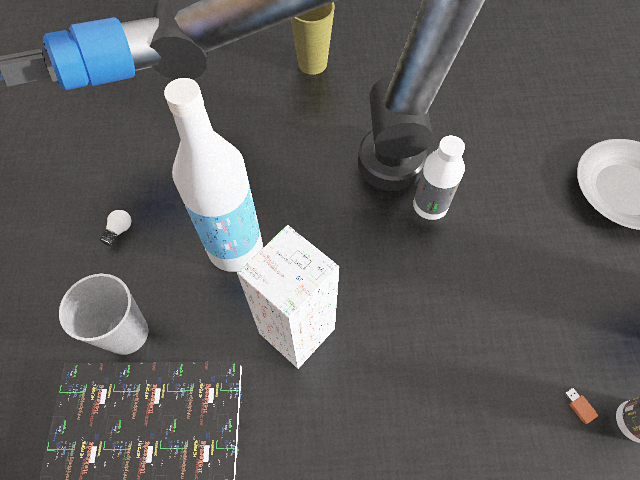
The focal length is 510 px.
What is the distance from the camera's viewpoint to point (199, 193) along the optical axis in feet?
1.712

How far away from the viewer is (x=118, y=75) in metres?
0.638

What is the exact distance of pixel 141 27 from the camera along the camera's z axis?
63.3 centimetres

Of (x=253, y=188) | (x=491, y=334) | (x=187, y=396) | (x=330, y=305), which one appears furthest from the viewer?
(x=253, y=188)

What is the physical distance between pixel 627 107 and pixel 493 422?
1.821ft

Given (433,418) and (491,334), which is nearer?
(433,418)

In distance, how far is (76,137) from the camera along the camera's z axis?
795 mm

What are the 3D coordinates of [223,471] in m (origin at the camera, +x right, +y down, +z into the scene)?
(-0.105, 0.251, 0.559)

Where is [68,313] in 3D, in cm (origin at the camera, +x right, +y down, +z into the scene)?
(-27.9, 8.2, 57.2)

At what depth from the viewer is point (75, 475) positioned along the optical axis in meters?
0.557

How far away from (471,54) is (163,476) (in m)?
0.778

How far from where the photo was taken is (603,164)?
76.1 cm

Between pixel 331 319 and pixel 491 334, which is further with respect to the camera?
pixel 491 334

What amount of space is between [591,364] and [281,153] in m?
0.506

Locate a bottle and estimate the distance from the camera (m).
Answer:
[440,179], 0.641 m

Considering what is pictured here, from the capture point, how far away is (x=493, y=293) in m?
0.676

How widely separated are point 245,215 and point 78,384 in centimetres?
27.9

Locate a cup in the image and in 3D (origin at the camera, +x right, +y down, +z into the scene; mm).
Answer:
[102, 313], at (-267, 90, 633)

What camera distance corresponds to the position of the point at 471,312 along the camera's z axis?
2.180ft
